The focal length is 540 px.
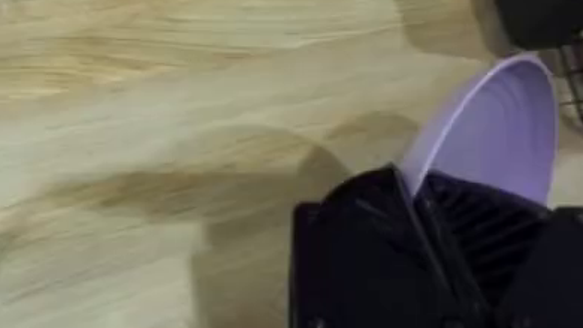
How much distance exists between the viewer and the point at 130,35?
0.419 meters

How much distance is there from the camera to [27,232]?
14.93 inches

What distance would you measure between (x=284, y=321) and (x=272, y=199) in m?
0.090

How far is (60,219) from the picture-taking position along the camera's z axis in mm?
385

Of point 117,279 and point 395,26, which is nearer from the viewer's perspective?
point 117,279

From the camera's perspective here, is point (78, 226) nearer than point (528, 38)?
Yes

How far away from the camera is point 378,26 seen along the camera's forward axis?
1.531 feet

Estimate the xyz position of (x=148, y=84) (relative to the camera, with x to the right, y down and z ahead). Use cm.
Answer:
(-11.0, -6.1, 41.5)

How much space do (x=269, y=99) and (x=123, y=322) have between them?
0.198 meters

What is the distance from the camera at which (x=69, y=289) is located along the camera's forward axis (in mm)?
379

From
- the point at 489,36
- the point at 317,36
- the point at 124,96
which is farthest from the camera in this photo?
the point at 489,36

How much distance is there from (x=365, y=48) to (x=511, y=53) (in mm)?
139

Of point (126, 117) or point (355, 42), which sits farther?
point (355, 42)

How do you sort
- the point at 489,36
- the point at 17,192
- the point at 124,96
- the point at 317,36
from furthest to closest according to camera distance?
the point at 489,36, the point at 317,36, the point at 124,96, the point at 17,192

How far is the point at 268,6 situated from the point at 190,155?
141 mm

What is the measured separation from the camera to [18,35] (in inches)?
15.80

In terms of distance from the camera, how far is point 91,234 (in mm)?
389

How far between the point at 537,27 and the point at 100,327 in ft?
1.278

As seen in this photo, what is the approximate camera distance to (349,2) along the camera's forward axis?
1.525 ft

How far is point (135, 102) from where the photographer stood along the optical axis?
0.411 meters

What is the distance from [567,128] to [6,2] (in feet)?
1.570

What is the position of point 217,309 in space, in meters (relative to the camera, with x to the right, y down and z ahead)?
(-0.054, 0.105, 0.399)

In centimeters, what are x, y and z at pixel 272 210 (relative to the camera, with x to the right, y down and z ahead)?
(-1.5, 3.6, 42.0)
